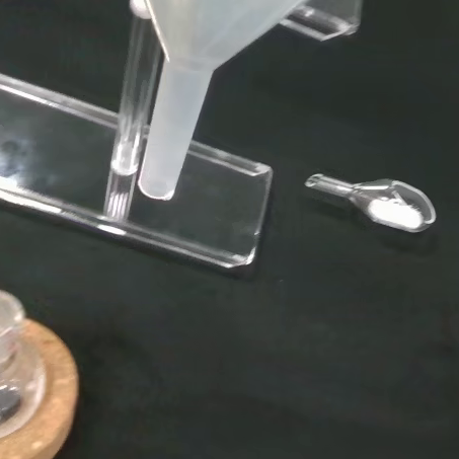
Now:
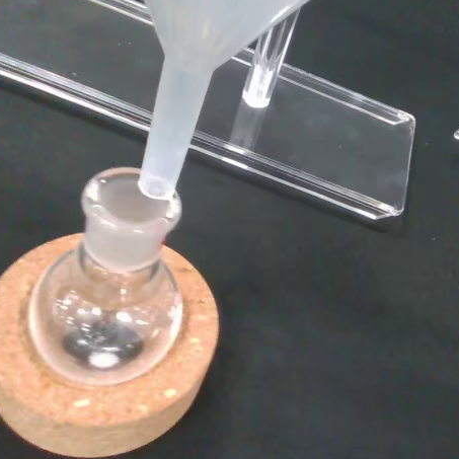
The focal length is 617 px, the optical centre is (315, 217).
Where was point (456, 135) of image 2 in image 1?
[308, 182]
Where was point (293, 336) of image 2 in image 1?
[151, 380]
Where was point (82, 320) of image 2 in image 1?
out of view
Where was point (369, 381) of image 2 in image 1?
[214, 410]
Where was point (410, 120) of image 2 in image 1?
[268, 171]
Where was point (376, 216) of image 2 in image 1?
[230, 265]
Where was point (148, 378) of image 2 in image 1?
[17, 435]
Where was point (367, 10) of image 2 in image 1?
[237, 62]
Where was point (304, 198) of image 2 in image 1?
[167, 254]
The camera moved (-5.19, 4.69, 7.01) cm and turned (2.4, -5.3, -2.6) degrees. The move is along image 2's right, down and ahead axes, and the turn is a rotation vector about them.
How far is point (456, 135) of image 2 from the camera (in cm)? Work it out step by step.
In image 1: (308, 182)
Lens distortion: small
Without the rotation = (308, 182) rotated by (-2.4, 5.3, 2.6) degrees = (366, 209)
Disparity in x = 366 - 456 = -90 px
Pixels from centre = 366 - 315 = 51 px
Depth = (focal length * move right - pixels from centre * move ahead) / disparity = (617 * (-5.19) - 51 * 7.01) / (-90) = (-3202.23 - 357.51) / (-90) = -3559.74 / (-90) = 39.6 cm
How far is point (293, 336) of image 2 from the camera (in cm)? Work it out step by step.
In image 1: (151, 380)
Lens distortion: small
Without the rotation = (151, 380) rotated by (-2.4, 5.3, 2.6) degrees = (202, 398)
Disparity in x = 202 - 293 = -91 px
Pixels from centre = 202 - 315 = -113 px
Depth = (focal length * move right - pixels from centre * move ahead) / disparity = (617 * (-5.19) - (-113) * 7.01) / (-91) = (-3202.23 - (-792.13)) / (-91) = -2410.1 / (-91) = 26.5 cm
